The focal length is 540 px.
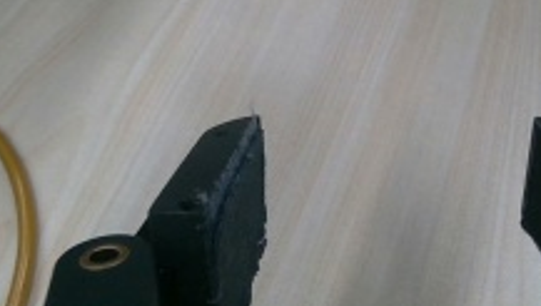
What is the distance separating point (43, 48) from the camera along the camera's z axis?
225mm

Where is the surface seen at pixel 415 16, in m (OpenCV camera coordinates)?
(0.059, -0.056, 0.212)

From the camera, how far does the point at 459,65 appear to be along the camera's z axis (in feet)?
0.652

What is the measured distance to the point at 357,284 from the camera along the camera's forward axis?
0.166m

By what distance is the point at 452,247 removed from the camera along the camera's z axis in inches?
6.59

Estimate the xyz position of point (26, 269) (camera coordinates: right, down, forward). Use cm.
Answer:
(-7.4, 3.6, 18.0)

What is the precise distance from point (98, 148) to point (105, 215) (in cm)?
2.6

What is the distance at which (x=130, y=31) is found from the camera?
0.225 m

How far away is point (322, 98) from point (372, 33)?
0.036 m

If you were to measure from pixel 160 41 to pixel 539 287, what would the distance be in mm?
164

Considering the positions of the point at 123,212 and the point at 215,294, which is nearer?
the point at 215,294

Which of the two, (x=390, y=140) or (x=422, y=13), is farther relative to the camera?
(x=422, y=13)

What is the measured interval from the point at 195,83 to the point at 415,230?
0.320ft

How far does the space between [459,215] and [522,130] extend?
4.1 centimetres

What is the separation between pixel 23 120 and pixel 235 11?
8.9 centimetres

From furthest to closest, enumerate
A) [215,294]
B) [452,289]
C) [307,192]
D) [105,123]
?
[105,123], [307,192], [452,289], [215,294]

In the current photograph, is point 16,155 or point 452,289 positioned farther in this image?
point 16,155

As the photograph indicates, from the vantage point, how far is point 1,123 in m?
0.210

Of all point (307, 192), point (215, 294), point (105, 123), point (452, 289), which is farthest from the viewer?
point (105, 123)

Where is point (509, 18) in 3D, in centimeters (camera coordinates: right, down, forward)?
(9.7, -5.5, 20.7)

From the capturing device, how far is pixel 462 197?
0.174 m

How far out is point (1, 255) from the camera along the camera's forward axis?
186mm

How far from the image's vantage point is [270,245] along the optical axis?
6.92 inches
